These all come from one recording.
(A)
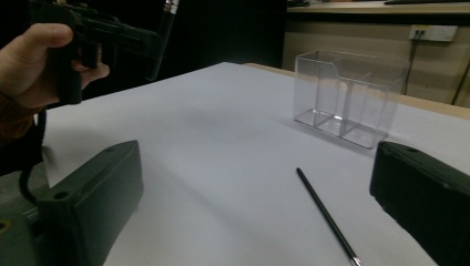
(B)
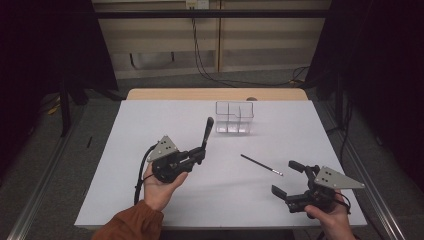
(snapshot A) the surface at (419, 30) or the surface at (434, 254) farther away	The surface at (419, 30)
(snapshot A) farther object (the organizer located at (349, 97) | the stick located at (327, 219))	The organizer
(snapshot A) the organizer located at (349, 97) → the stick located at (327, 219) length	0.157 m
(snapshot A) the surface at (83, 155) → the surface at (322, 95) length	0.343 m
